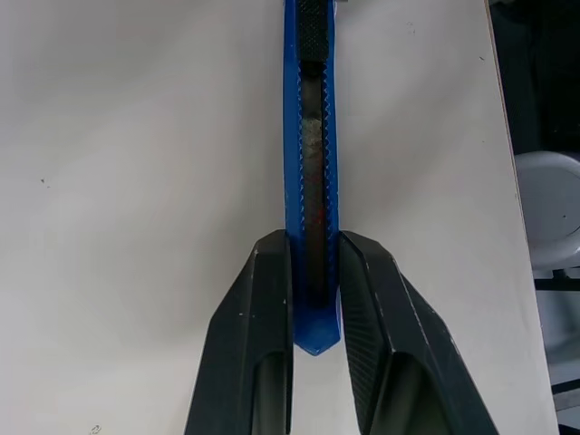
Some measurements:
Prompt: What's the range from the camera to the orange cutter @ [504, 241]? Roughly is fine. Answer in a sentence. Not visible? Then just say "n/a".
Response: n/a

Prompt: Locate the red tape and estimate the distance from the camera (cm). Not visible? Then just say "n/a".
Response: n/a

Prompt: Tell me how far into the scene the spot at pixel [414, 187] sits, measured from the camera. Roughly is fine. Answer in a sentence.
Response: In camera coordinates, the spot at pixel [414, 187] has a depth of 11 cm.

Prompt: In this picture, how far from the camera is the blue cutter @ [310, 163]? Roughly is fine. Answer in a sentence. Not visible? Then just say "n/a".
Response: The depth of the blue cutter @ [310, 163] is 9 cm.

